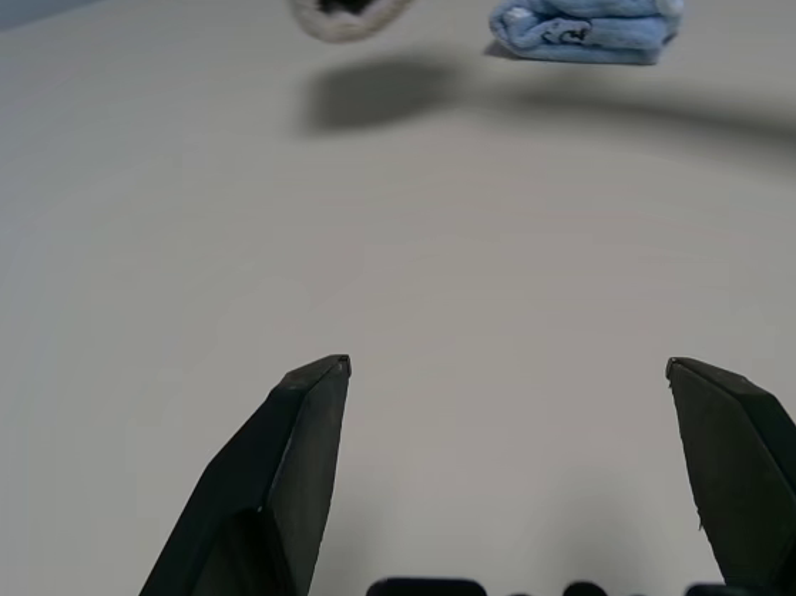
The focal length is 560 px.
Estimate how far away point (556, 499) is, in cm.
19.0
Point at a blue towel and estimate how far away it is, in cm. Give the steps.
Position in the image: (600, 17)
Edges: (490, 17), (679, 17)
Size in pixels = 679 - 490 = 189 px
Real size ≈ 15.6 cm
Distance from the camera = focal length * real size / size in pixels = 560 * 15.6 / 189 = 46.2 cm
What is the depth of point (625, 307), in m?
0.253
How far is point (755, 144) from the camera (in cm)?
35.1
